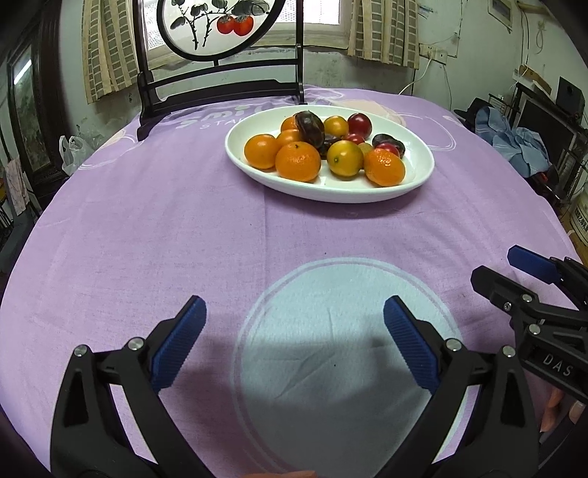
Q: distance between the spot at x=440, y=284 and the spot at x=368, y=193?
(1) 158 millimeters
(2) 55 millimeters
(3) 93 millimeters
(3)
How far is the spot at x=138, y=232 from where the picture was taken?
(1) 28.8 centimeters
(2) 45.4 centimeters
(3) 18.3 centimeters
(3)
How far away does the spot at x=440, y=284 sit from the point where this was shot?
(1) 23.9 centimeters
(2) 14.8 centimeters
(2)
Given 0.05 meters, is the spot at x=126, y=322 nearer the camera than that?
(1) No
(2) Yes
(1)
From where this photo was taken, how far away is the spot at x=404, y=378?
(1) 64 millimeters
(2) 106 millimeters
(2)
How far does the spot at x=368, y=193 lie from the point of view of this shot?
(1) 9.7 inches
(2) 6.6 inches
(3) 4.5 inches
(2)
